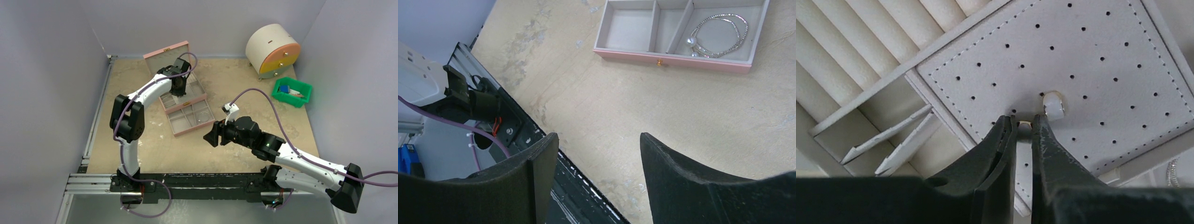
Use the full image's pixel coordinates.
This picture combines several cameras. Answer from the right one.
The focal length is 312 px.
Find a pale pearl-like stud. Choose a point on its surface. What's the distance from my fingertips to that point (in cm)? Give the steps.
Where the fingertips would meet: pixel (1025, 122), depth ≈ 14.8 cm
Pale pearl-like stud: pixel (1053, 105), depth ≈ 14.5 cm
Forward = object depth - fingertip depth = 14.5 - 14.8 = -0.3 cm
Right of the fingertips ≈ 1.3 cm
Down from the fingertips ≈ -0.8 cm
Total distance = √(forward² + right² + down²) = √((-0.3)² + 1.3² + (-0.8)²) = 1.6 cm
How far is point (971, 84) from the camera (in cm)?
14.5
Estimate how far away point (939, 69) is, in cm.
14.3
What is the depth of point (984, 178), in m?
0.075
